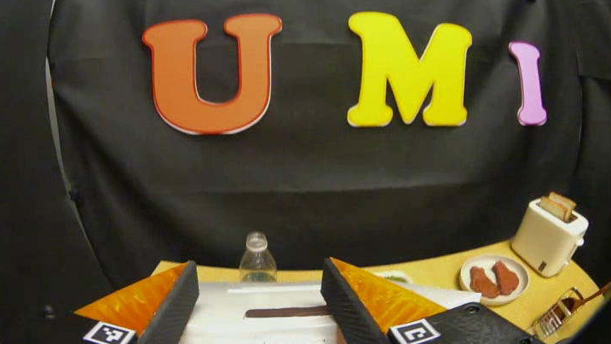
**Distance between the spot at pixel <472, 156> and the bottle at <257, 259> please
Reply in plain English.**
As the crow flies, the spot at pixel <472, 156> to the bottle at <257, 259> is 0.636 metres.

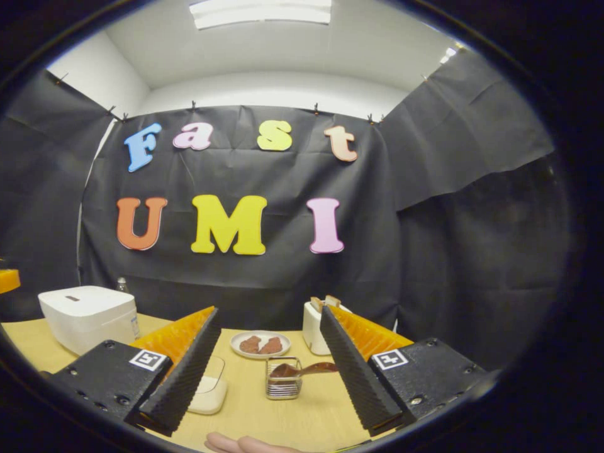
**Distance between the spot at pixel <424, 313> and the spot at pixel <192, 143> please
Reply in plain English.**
As the crow flies, the spot at pixel <424, 313> to the spot at pixel <192, 143> is 1.603 metres.

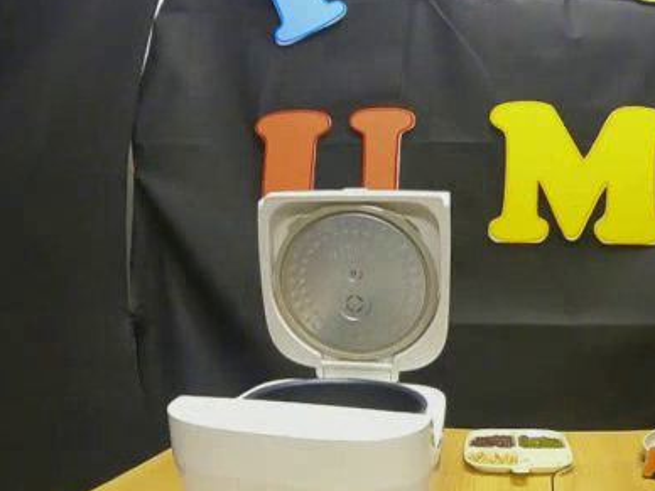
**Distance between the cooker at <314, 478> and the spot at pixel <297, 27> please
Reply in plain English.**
As the crow flies, the cooker at <314, 478> to the spot at pixel <297, 27> is 0.994 metres.

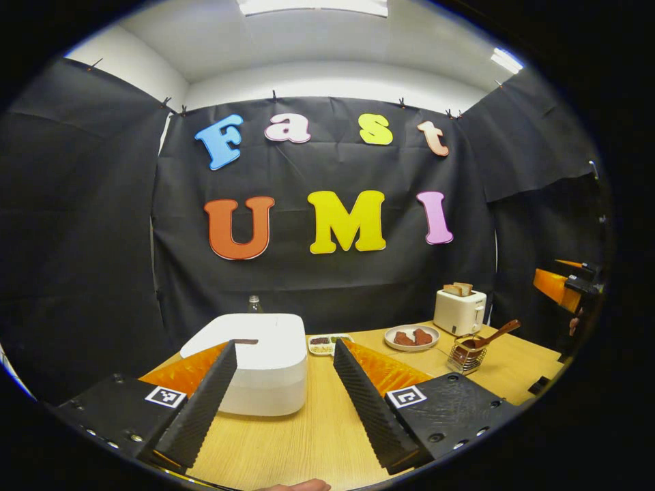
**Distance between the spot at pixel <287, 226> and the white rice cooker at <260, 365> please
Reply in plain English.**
As the crow flies, the spot at pixel <287, 226> to the white rice cooker at <260, 365> is 0.693 metres.

